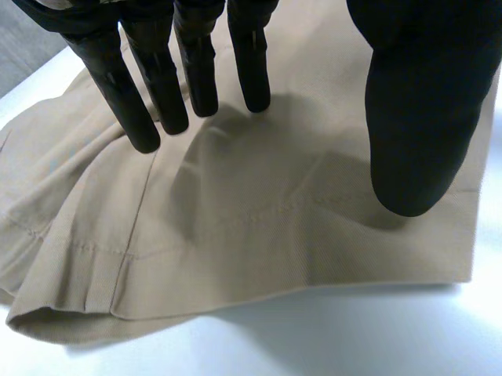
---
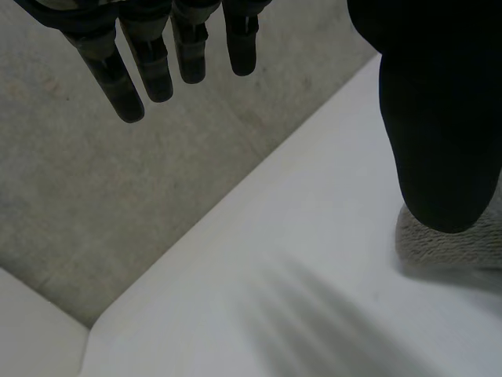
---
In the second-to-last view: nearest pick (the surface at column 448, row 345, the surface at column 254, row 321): the surface at column 448, row 345
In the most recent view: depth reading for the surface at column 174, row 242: 73.1 centimeters
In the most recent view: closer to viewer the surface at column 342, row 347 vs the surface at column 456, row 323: the surface at column 456, row 323
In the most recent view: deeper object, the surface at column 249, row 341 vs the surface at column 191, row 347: the surface at column 191, row 347
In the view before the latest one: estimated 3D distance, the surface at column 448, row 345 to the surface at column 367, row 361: 3.1 centimeters
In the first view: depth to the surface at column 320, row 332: 13.4 centimeters
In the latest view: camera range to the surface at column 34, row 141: 60.0 centimeters
